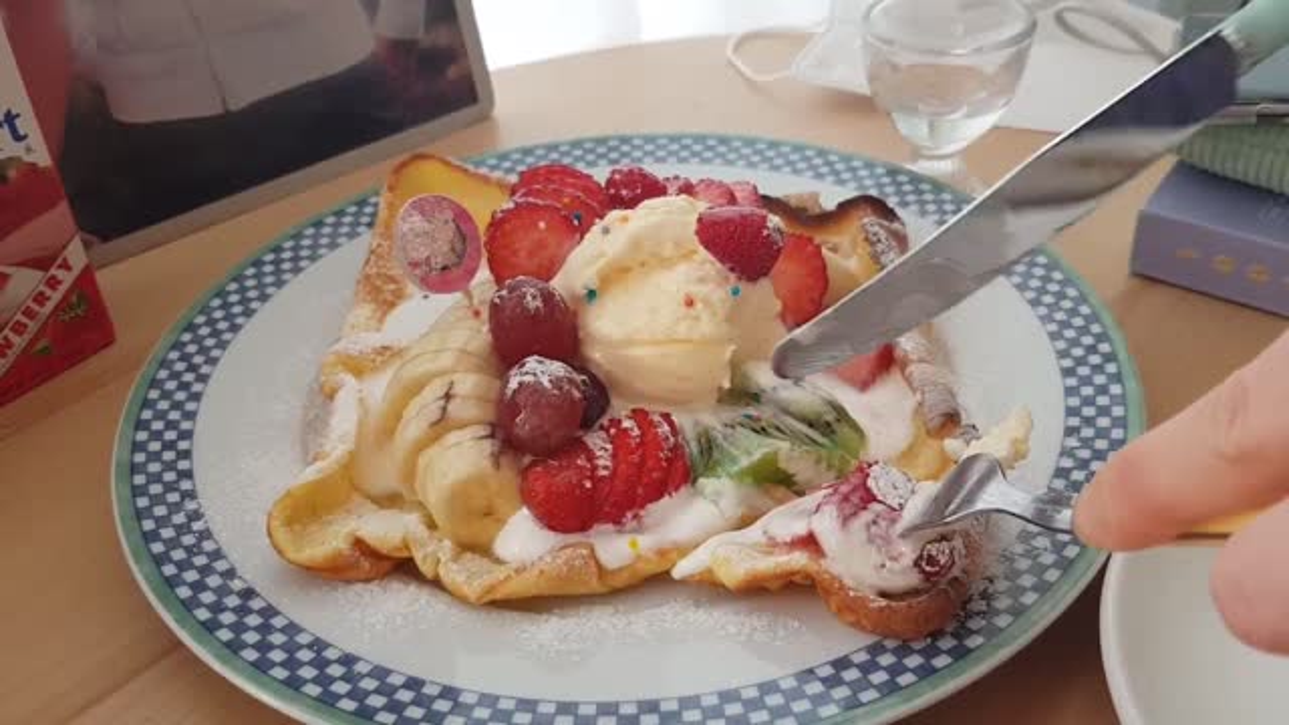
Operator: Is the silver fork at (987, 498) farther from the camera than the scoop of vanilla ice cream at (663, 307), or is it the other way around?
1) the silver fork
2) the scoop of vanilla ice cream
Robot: 2
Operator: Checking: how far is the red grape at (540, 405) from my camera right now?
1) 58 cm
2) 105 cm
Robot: 1
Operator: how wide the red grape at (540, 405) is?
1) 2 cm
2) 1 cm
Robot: 1
